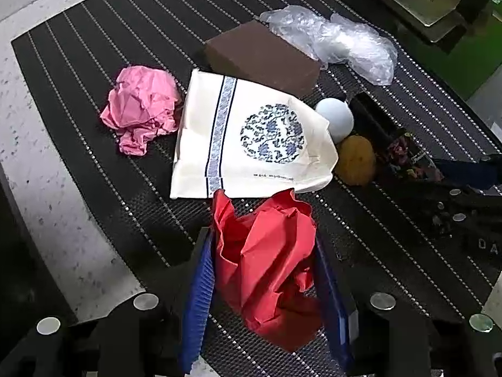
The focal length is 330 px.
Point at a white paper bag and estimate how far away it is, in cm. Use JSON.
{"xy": [252, 141], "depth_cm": 20.4}
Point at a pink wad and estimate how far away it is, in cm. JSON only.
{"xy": [144, 97], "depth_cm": 18.2}
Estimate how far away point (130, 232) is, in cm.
18.3
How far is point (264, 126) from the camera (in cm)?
20.2
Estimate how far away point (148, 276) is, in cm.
17.3
